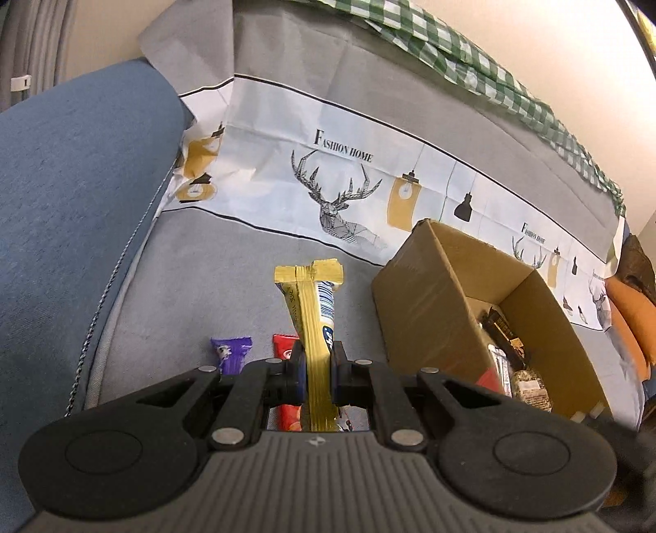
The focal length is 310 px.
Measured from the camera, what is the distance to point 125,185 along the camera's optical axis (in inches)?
8.84

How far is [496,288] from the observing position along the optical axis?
47.1 cm

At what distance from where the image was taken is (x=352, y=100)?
1.617 ft

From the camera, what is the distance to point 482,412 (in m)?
0.064

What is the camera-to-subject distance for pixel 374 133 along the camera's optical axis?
1.748 ft

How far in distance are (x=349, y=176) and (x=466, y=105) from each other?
31.0 centimetres

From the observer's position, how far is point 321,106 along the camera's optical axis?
1.592 feet

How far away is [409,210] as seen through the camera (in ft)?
1.999

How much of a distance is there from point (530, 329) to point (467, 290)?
14.2cm

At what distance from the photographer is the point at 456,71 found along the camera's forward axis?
46.7 centimetres

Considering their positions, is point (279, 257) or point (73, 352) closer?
point (73, 352)

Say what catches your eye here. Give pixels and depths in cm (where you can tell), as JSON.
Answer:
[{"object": "open cardboard box", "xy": [427, 312], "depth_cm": 30.9}, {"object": "dark bar", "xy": [502, 336], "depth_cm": 40.9}, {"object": "long yellow snack stick", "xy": [314, 328], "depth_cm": 13.3}, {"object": "purple snack bar", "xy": [231, 353], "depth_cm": 25.2}, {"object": "red snack bag", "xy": [285, 349]}, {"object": "grey sofa seat", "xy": [197, 287], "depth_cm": 31.1}]

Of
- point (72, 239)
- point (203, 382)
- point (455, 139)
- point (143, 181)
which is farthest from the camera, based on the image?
point (455, 139)

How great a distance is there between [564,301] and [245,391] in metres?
1.099

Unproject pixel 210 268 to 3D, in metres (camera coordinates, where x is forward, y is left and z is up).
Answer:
(0.336, 0.125, 0.007)

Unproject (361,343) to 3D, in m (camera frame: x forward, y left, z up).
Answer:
(0.355, -0.051, -0.082)

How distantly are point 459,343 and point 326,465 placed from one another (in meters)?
0.239

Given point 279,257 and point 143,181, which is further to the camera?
point 279,257
